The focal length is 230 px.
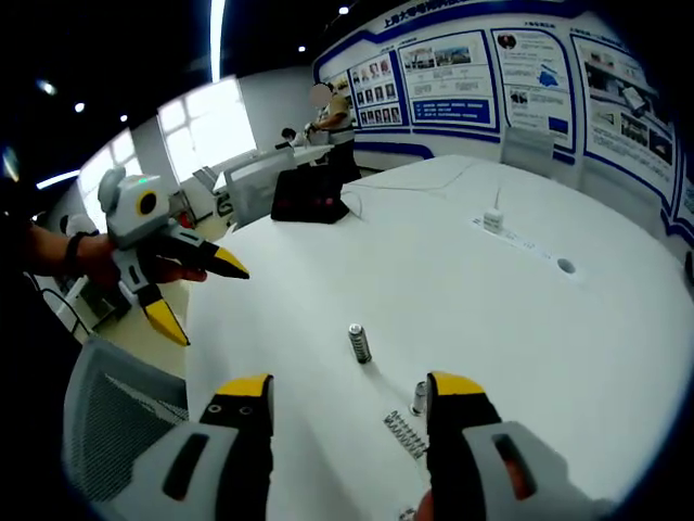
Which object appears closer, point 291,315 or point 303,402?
point 303,402

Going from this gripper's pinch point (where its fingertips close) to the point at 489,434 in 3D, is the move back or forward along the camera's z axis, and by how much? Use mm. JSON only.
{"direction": "back", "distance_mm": 77}

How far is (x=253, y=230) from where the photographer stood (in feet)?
1.961

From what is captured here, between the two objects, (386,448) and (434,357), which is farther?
(434,357)

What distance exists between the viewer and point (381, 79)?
2.218m

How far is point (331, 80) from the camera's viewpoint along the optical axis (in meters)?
3.024

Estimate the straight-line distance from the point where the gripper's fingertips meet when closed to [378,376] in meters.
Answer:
0.107

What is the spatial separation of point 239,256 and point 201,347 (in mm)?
256

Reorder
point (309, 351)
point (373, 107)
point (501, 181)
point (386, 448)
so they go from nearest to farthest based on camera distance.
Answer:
point (386, 448) → point (309, 351) → point (501, 181) → point (373, 107)

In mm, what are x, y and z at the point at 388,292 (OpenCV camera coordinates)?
(52, 33, 312)

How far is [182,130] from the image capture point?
8.791ft

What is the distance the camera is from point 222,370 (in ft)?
0.812

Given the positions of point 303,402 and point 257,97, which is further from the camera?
point 257,97

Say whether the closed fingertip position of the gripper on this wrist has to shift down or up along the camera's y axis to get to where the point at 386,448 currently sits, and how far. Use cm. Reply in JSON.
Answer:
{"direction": "down", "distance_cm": 9.7}

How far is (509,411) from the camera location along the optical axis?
14.5 centimetres

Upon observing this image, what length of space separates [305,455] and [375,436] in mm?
69

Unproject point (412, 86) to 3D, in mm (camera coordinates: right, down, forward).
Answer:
(710, -2095, 1931)

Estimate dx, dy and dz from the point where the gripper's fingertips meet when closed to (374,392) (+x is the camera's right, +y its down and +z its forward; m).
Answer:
(0.020, 0.061, 0.077)

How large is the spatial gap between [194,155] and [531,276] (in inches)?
181.84

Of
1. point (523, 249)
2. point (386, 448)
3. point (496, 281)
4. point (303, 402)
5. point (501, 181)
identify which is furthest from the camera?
point (501, 181)

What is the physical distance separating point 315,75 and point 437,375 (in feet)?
16.681

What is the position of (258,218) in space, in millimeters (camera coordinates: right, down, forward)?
(-559, -303, 1284)

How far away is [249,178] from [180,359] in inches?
52.98

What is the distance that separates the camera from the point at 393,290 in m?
0.313

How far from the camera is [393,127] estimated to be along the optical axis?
2.603 meters

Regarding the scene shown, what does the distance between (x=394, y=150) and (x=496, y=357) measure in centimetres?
320.3

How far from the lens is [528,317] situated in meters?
0.220
